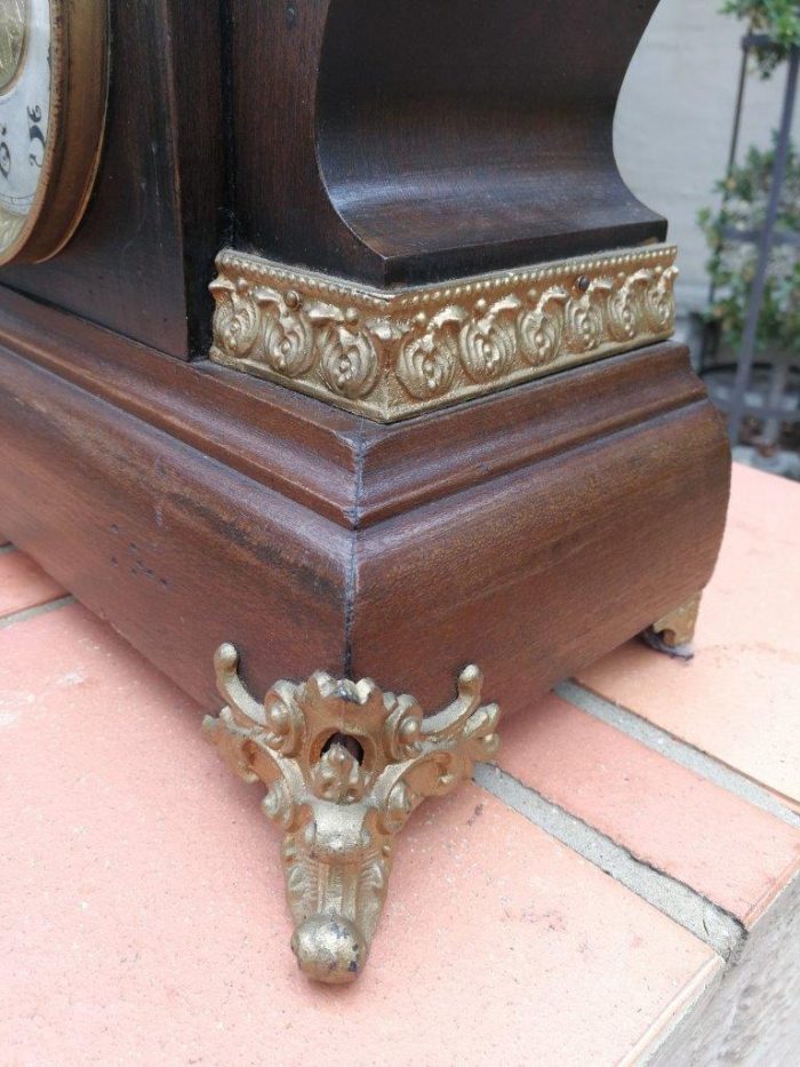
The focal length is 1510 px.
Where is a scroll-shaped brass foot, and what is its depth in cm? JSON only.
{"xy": [343, 790], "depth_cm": 32.6}
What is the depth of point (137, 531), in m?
0.376
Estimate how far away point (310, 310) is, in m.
0.339
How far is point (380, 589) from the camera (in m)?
0.321
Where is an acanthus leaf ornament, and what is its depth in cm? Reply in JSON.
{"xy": [437, 327], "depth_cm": 33.5}
